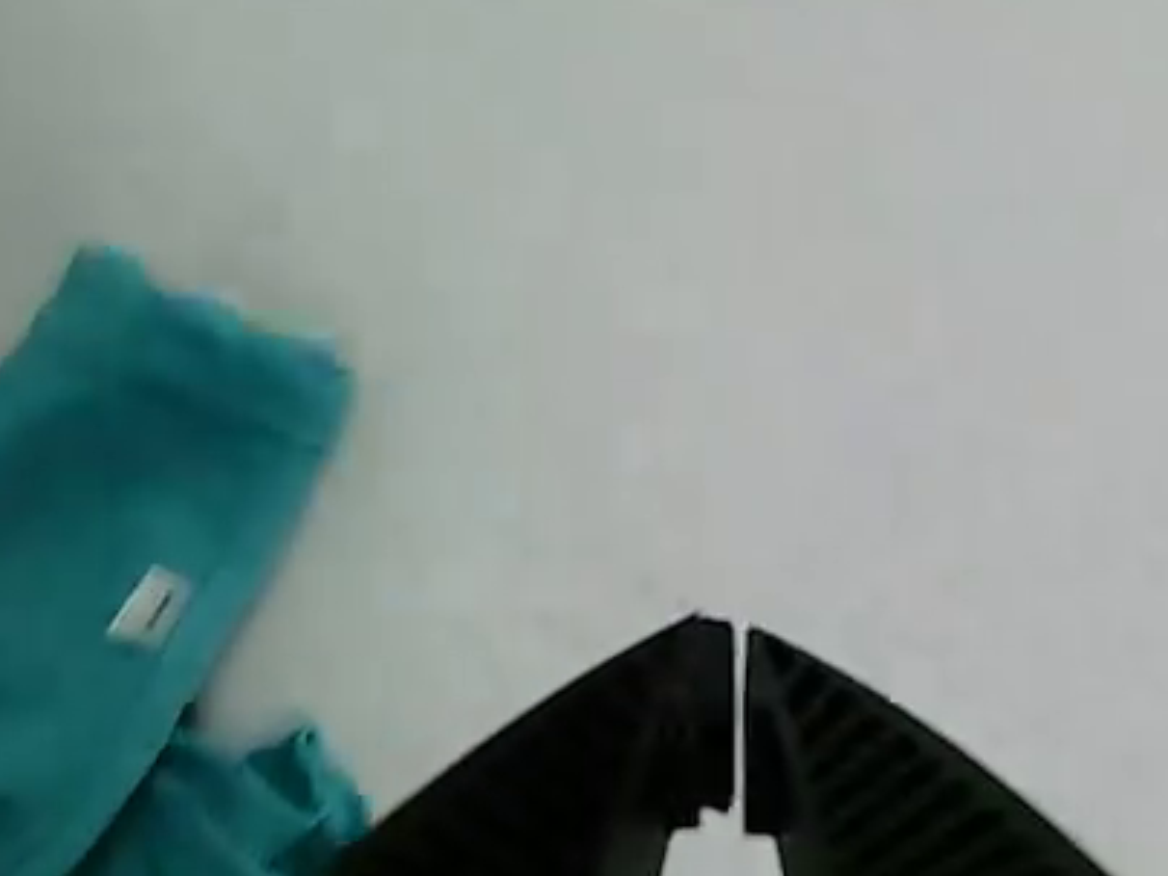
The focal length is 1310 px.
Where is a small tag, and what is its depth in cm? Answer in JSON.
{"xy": [151, 608], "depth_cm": 24.8}
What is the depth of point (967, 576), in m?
0.247
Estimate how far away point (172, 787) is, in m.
0.250
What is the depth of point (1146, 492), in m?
0.240
